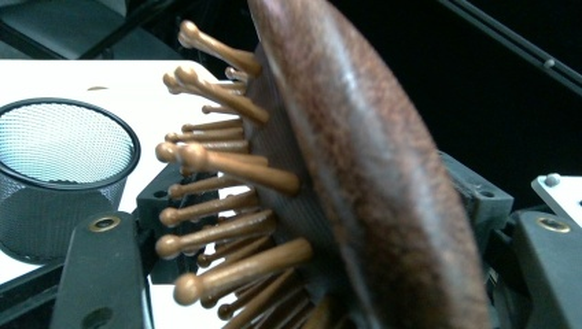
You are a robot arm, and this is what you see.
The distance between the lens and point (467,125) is 106.5 cm.
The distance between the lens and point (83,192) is 18.8 cm.
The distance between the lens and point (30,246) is 21.4 cm.
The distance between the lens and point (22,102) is 20.1 cm.
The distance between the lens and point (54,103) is 21.8 cm.
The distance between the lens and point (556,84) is 90.2 cm.
